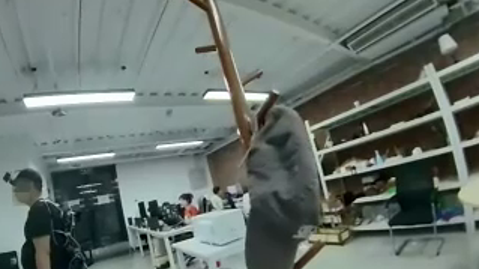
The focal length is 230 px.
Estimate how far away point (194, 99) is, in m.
3.653
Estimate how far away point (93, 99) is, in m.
2.172
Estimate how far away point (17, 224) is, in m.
2.789
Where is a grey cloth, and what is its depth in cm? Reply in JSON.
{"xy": [284, 178], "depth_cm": 29.7}
